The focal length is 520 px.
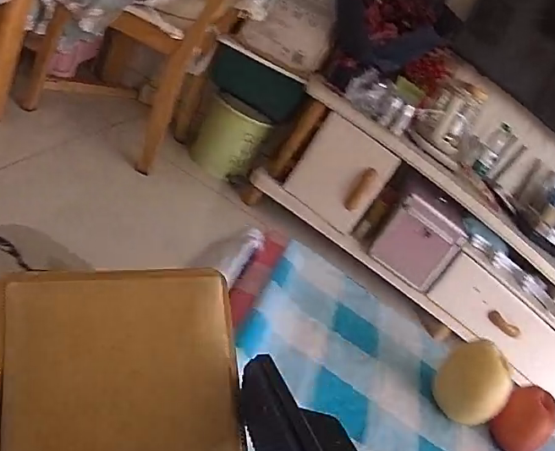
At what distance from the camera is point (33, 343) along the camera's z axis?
10.8 centimetres

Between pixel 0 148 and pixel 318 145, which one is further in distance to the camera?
pixel 318 145

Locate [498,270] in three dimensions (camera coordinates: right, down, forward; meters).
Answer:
(0.708, 0.130, 1.525)

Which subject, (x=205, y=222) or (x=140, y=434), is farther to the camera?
(x=205, y=222)

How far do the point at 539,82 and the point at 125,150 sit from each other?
139.1cm

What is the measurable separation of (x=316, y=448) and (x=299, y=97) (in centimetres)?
152.7

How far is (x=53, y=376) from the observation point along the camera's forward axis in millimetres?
106

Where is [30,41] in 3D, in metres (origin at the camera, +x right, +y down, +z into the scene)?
(-0.708, -0.566, 1.352)

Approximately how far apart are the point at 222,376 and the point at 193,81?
64.99 inches

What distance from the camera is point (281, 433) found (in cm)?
9.3

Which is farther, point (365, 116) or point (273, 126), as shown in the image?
point (273, 126)

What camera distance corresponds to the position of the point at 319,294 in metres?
0.509

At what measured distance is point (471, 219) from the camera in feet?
5.209

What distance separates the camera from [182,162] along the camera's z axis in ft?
5.486

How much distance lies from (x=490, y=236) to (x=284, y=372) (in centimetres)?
136.9

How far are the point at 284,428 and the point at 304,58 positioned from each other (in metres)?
1.580

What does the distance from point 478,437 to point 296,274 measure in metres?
0.257

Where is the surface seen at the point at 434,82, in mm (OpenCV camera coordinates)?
(524, -442, 1571)

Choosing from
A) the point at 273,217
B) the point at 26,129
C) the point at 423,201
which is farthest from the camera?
the point at 273,217

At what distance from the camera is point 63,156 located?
4.320ft

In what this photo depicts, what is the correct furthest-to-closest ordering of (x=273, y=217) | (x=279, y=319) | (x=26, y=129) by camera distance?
(x=273, y=217) → (x=26, y=129) → (x=279, y=319)

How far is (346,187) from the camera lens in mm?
1545

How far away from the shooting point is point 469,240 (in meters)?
1.529
